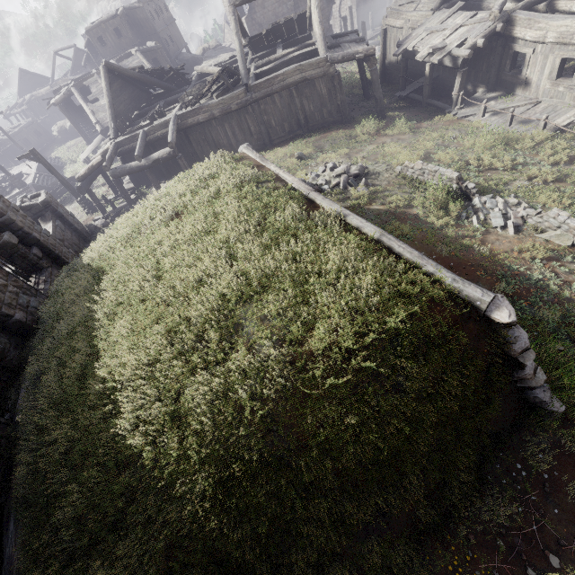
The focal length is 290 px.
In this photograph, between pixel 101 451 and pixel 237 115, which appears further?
pixel 237 115

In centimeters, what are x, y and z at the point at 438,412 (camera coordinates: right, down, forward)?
(201, 166, 381)

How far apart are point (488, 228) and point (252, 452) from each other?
371 inches

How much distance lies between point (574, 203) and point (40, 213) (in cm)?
2263

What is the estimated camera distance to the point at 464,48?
13.8 metres

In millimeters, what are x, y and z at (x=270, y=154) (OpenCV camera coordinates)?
(-967, -7706, 16719)

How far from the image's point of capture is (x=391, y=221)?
32.1 ft

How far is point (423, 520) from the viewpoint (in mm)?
3914

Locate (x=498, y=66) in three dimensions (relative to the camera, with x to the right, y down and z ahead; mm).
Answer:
(10878, -11388, 14844)

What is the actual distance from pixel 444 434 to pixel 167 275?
15.6 ft

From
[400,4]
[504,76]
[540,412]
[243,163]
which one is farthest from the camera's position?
[400,4]

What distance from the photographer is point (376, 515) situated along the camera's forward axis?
3746mm

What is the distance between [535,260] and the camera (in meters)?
7.59

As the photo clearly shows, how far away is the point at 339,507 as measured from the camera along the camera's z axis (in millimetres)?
3631

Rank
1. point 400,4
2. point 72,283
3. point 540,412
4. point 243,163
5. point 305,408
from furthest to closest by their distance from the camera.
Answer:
point 400,4 → point 243,163 → point 72,283 → point 540,412 → point 305,408

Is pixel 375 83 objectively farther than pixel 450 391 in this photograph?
Yes

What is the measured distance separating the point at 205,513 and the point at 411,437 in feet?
8.65

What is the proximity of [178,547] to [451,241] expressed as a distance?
30.2ft

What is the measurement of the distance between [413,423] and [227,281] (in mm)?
3203

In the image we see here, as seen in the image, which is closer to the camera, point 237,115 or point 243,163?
point 243,163

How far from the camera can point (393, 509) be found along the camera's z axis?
3.69 meters

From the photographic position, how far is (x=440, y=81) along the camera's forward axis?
18.3 m

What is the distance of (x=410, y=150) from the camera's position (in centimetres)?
1335
